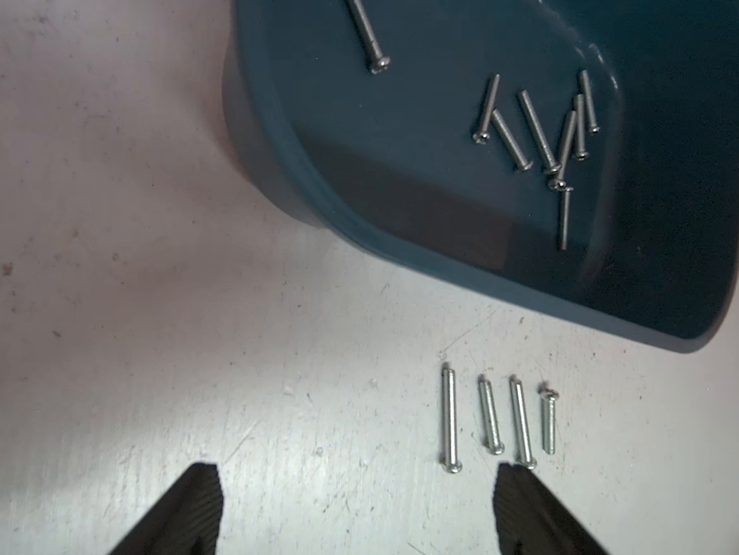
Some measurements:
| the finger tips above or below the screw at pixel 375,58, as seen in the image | below |
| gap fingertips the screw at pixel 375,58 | 139 mm |
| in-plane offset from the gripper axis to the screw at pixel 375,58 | 9 mm to the right, 76 mm up |
